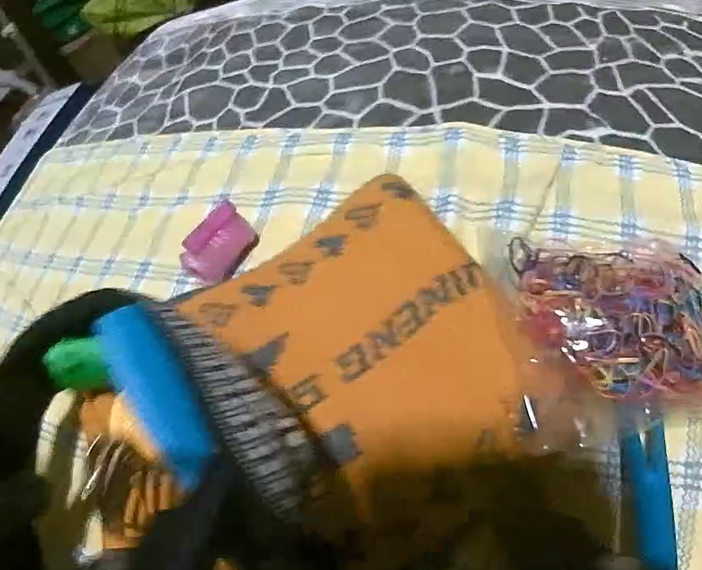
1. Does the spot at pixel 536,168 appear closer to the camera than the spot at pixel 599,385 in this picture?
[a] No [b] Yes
[a]
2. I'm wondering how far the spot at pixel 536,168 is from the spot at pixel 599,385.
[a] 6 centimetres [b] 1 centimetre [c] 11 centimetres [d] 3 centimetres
[c]
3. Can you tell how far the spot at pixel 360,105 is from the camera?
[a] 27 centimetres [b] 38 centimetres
[a]
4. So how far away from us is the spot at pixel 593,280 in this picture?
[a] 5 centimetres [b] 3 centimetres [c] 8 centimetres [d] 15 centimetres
[d]
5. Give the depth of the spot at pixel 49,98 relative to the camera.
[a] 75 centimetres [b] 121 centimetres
[a]
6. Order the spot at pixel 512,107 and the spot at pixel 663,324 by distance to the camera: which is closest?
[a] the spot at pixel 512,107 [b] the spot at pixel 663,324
[b]
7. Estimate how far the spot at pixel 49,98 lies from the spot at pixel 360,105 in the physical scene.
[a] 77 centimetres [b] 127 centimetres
[a]
